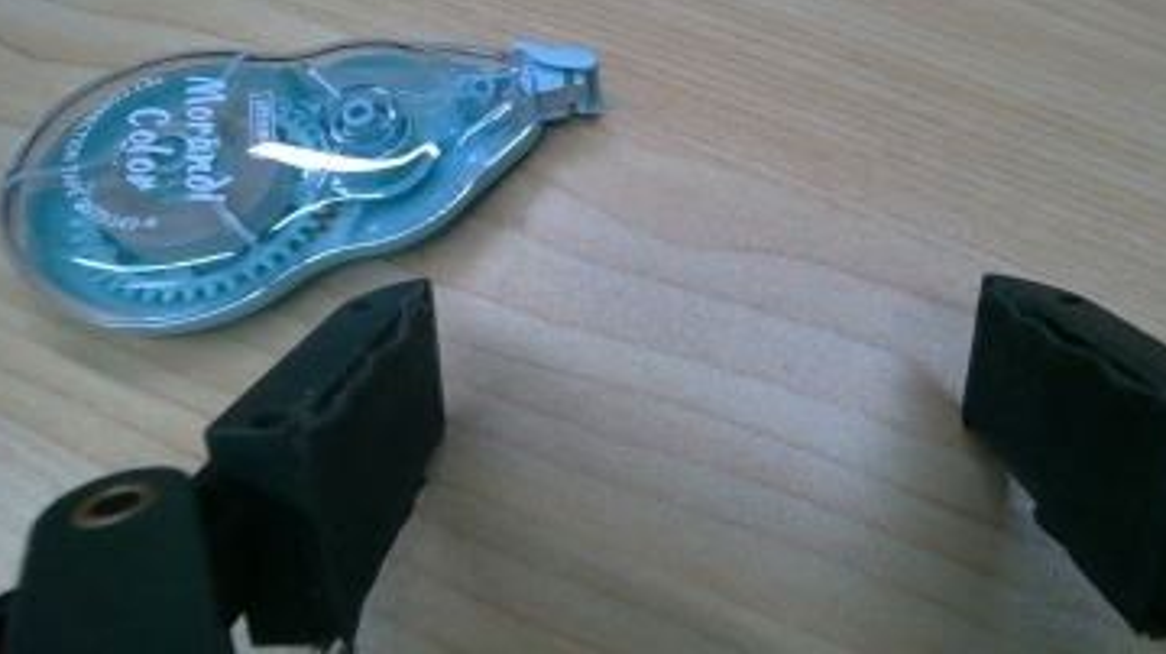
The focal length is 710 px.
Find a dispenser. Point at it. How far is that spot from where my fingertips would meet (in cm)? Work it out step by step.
Where the fingertips would meet: pixel (699, 306), depth ≈ 11.2 cm
Dispenser: pixel (263, 176), depth ≈ 11.0 cm
Forward = object depth − fingertip depth = 11.0 − 11.2 = -0.2 cm
Right of the fingertips ≈ -6.8 cm
Down from the fingertips ≈ -2.0 cm
Distance = √(forward² + right² + down²) = √((-0.2)² + (-6.8)² + (-2.0)²) = 7.1 cm
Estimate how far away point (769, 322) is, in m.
0.112
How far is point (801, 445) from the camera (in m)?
0.102
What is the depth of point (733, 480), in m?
0.100
